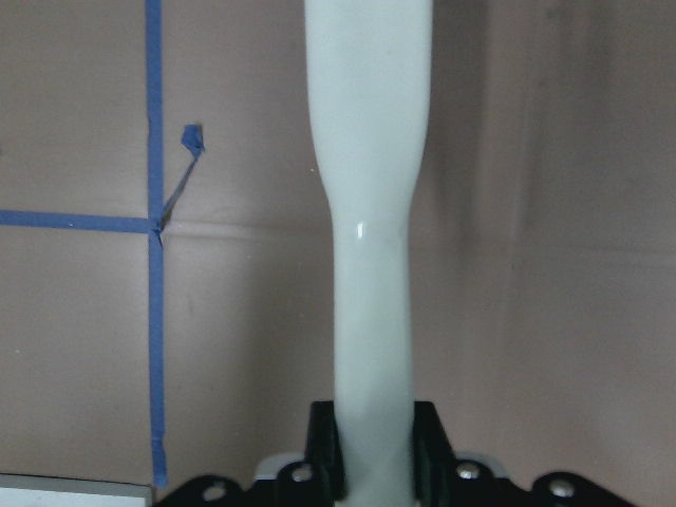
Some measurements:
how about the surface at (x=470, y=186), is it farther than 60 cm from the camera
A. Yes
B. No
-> B
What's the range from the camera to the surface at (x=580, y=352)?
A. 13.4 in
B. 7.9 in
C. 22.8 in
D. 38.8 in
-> A
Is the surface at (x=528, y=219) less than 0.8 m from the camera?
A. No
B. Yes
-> B
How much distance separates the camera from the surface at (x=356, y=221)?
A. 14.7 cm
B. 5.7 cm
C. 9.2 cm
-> A
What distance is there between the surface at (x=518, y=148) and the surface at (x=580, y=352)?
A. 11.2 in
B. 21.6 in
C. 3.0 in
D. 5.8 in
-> D
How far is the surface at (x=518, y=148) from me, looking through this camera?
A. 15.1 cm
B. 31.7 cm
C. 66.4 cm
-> B
